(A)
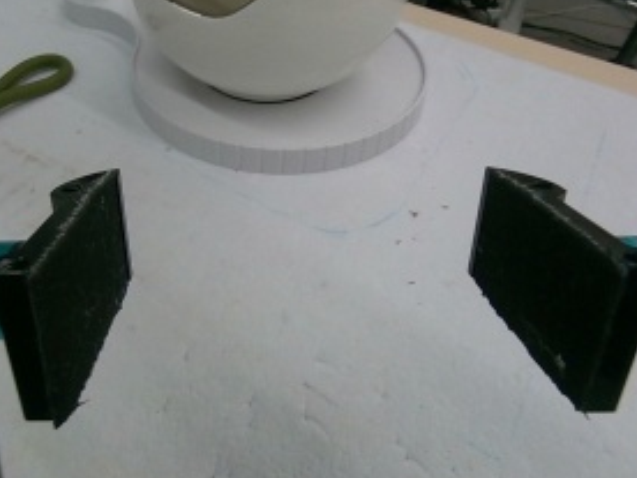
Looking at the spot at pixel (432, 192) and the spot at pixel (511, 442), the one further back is the spot at pixel (432, 192).
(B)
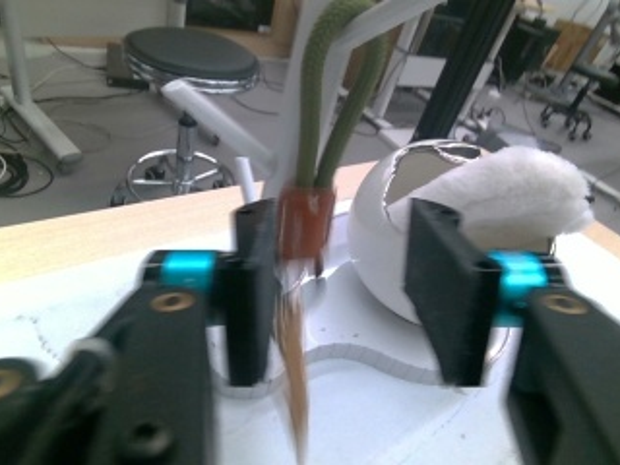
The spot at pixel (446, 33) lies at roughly two hundred twenty-eight centimetres from the camera.
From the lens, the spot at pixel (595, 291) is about forty-one centimetres away.
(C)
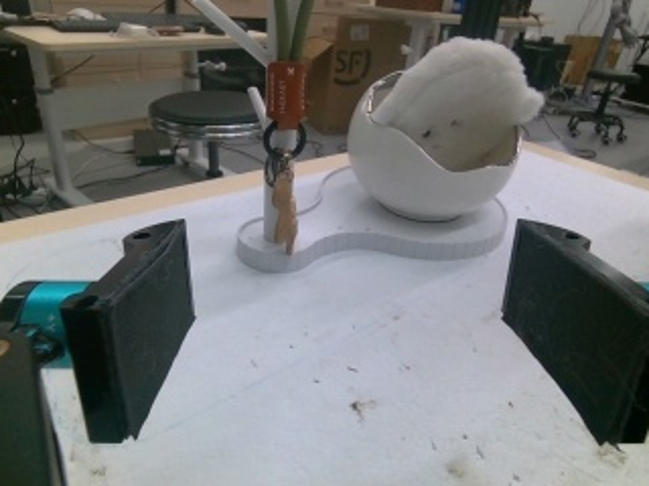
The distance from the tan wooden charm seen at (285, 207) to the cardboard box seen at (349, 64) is two hundred forty-five centimetres.
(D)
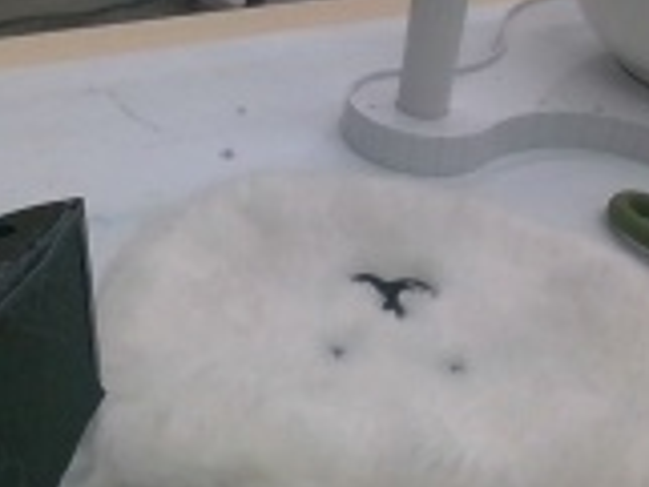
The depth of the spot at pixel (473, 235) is twenty-three centimetres.
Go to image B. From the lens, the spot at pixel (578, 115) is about three hundred thirty-four centimetres away.
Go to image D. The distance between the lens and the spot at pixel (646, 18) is thirty-three centimetres.
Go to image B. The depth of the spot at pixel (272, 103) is two hundred seventeen centimetres.
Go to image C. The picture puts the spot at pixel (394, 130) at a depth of thirty-one centimetres.
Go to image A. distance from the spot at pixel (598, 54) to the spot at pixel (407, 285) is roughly one hundred eighty-five centimetres
